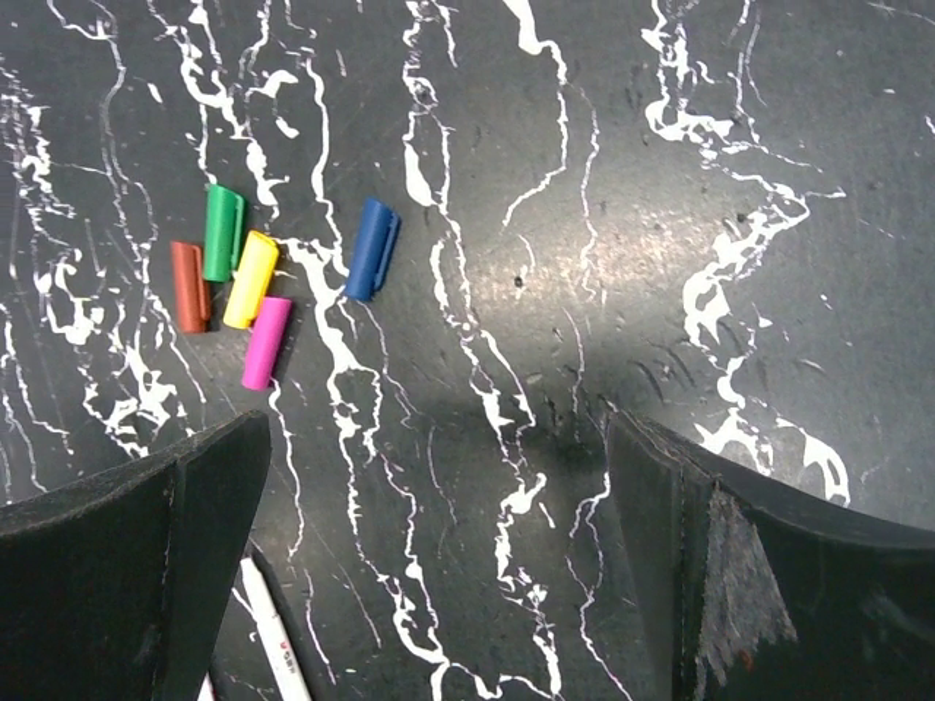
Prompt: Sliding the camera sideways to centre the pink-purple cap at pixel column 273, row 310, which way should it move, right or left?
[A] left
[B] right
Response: [A] left

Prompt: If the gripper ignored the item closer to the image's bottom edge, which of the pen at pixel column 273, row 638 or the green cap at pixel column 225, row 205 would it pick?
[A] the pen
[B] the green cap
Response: [B] the green cap

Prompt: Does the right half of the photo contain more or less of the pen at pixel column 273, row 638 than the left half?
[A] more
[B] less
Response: [B] less

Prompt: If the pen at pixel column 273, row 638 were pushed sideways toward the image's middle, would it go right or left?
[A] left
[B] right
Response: [B] right

